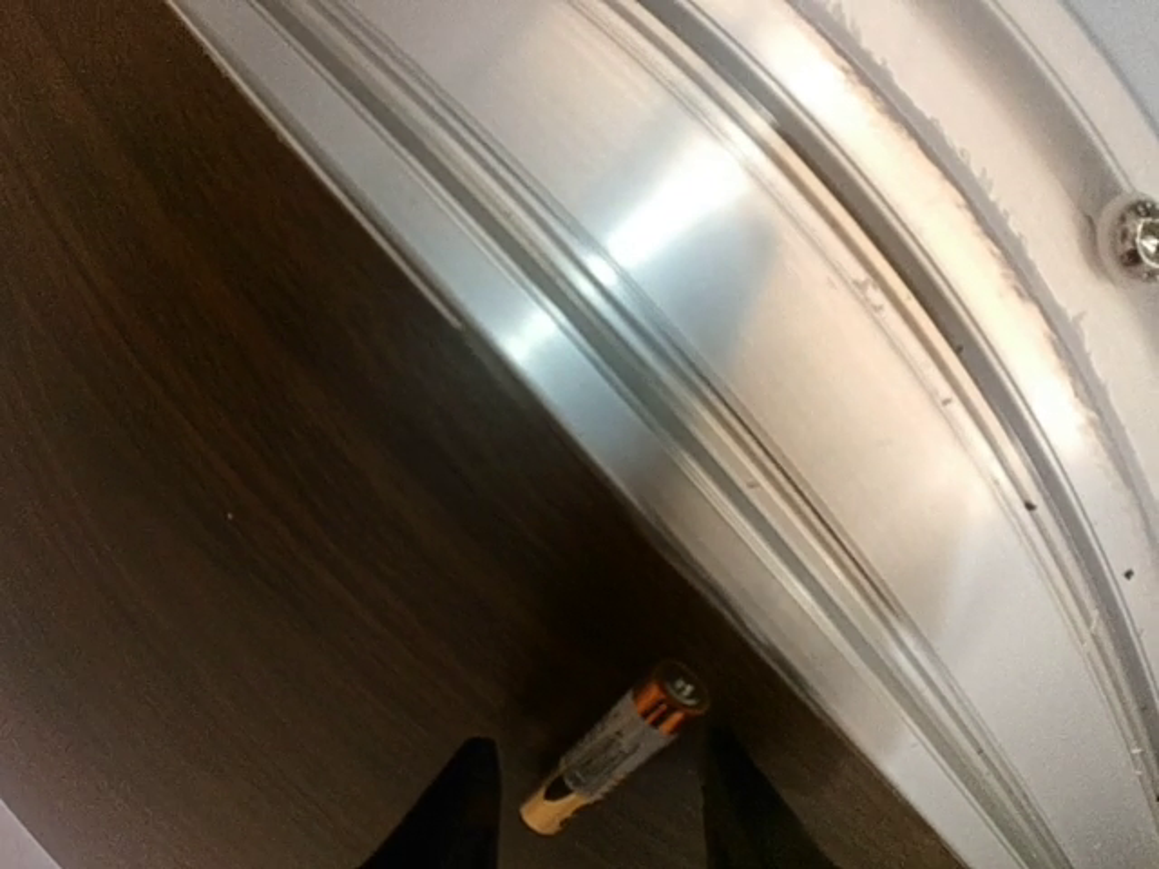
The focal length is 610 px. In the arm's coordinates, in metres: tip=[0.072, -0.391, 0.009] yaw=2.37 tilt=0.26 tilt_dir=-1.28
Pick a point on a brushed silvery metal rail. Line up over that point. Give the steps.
Brushed silvery metal rail: at (799, 343)
Going straight down, the gripper lands at: (601, 768)
Offset right in the image: about 0.024 m
Offset up in the image: about 0.070 m
Image right, in the arm's axes = (cos(yaw), sin(yaw)) = (cos(2.37), sin(2.37)) = (-0.717, 0.697)
Image up, in the arm's axes = (-sin(yaw), cos(yaw)) = (-0.697, -0.717)
Move = offset right * image right + offset up * image up = 0.024 * (-0.717, 0.697) + 0.070 * (-0.697, -0.717) = (-0.066, -0.033) m
New position = tip + move = (0.072, -0.391) + (-0.066, -0.033) = (0.006, -0.424) m
Length of the move = sqrt((-0.066)^2 + (-0.033)^2) = 0.074 m
Lined up already (within 0.02 m)? 0.074 >= 0.02, so no
